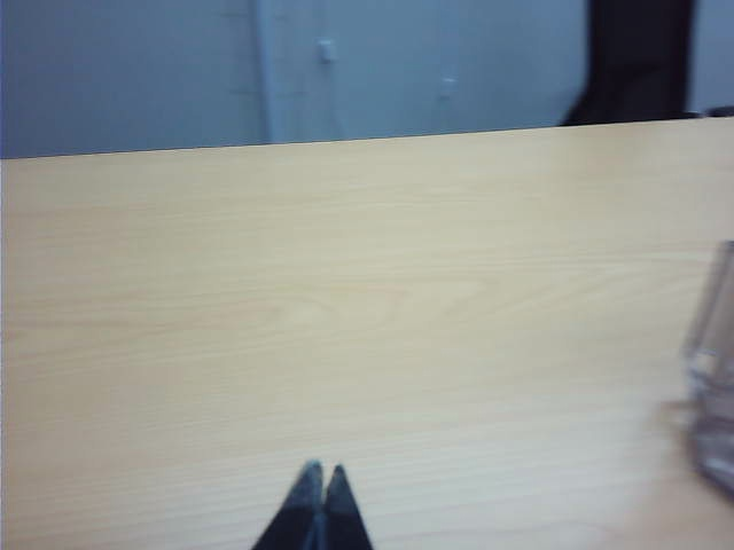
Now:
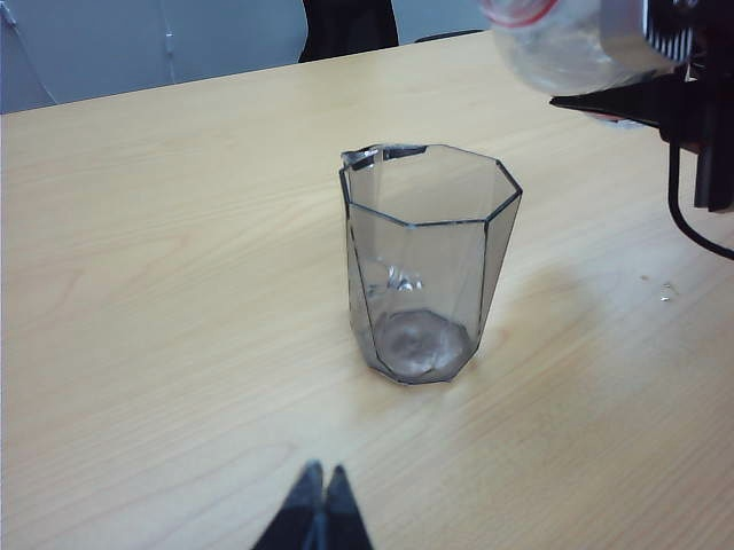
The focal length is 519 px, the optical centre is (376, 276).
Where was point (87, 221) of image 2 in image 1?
[405, 249]
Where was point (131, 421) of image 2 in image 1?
[456, 450]
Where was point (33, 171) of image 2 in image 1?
[359, 195]
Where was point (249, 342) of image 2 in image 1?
[564, 406]
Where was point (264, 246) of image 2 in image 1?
[570, 309]
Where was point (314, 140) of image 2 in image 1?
[616, 207]
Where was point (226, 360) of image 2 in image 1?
[542, 418]
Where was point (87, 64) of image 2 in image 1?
[369, 100]
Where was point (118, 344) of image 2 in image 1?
[440, 371]
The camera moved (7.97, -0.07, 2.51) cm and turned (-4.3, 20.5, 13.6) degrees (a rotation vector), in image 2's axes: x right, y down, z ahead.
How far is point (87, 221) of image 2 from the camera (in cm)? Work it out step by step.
In image 1: (405, 249)
Lens distortion: small
With the camera's turn undone = (405, 249) rotated by (4.3, -20.5, -13.6) degrees = (203, 224)
Disparity in x = 203 - 87 = 116 px
Pixels from centre = 203 - 376 = -173 px
Depth = (focal length * move right - pixels from centre * move ahead) / disparity = (519 * 7.97 - (-173) * 2.51) / 116 = (4136.43 - (-434.23)) / 116 = 4570.66 / 116 = 39.4 cm
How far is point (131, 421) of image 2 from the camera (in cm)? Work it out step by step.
In image 1: (456, 450)
Lens distortion: small
With the camera's turn undone = (456, 450) rotated by (4.3, -20.5, -13.6) degrees = (304, 406)
Disparity in x = 304 - 131 = 173 px
Pixels from centre = 304 - 376 = -72 px
Depth = (focal length * move right - pixels from centre * move ahead) / disparity = (519 * 7.97 - (-72) * 2.51) / 173 = (4136.43 - (-180.72)) / 173 = 4317.15 / 173 = 25.0 cm
